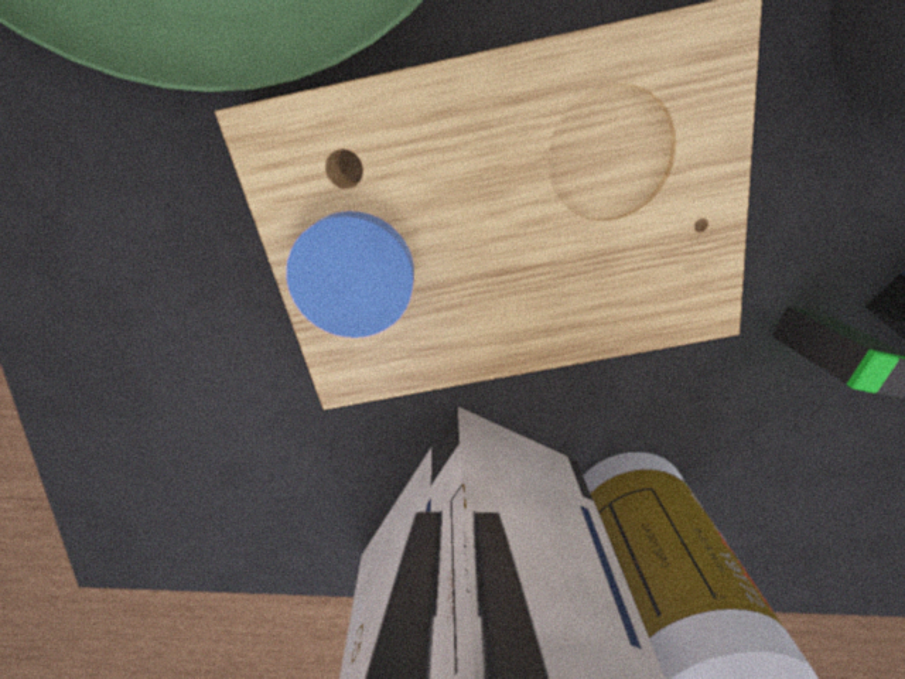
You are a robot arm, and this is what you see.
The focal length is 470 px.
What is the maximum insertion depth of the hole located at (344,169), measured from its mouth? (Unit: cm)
3 cm

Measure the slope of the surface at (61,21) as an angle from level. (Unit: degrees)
32°

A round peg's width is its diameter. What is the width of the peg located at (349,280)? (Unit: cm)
5 cm

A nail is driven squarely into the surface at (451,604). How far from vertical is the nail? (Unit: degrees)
90°

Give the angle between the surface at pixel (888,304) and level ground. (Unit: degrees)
90°

